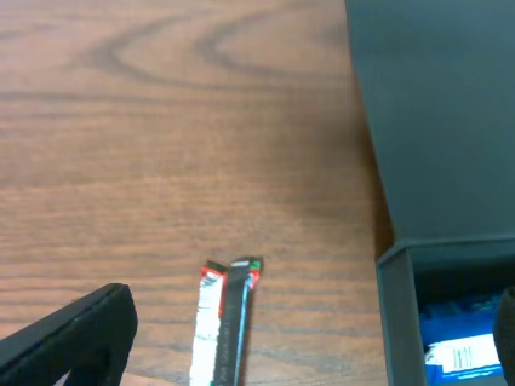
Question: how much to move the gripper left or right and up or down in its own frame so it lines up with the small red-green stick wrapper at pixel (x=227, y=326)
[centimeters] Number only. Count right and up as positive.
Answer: (-5.0, -11.8)

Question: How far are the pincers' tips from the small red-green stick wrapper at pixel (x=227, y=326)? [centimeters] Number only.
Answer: 16.3

